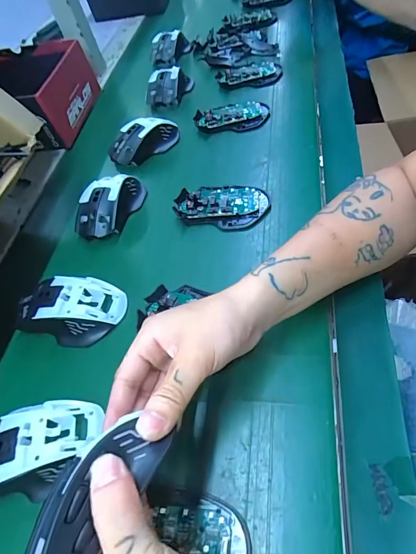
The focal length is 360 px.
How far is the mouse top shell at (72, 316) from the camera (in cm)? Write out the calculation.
Edge pixels: (17, 310), (127, 310)
Physical size ≈ 11.4 cm
Size in pixels = 127 - 17 = 110 px
Distance from the camera = focal length × physical size / size in pixels = 360 × 11.4 / 110 = 37.3 cm
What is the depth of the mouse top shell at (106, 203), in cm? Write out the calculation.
Edge pixels: (77, 206), (142, 206)
Physical size ≈ 8.4 cm
Size in pixels = 142 - 77 = 65 px
Distance from the camera = focal length × physical size / size in pixels = 360 × 8.4 / 65 = 46.5 cm
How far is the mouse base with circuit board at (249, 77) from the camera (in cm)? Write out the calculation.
Edge pixels: (216, 81), (282, 71)
Physical size ≈ 12.0 cm
Size in pixels = √((282 - 216)² + (81 - 71)²) = 67 px
Distance from the camera = focal length × physical size / size in pixels = 360 × 12.0 / 67 = 64.5 cm
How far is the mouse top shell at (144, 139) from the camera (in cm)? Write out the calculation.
Edge pixels: (110, 158), (176, 124)
Physical size ≈ 11.0 cm
Size in pixels = √((176 - 110)² + (158 - 124)²) = 74 px
Distance from the camera = focal length × physical size / size in pixels = 360 × 11.0 / 74 = 53.5 cm
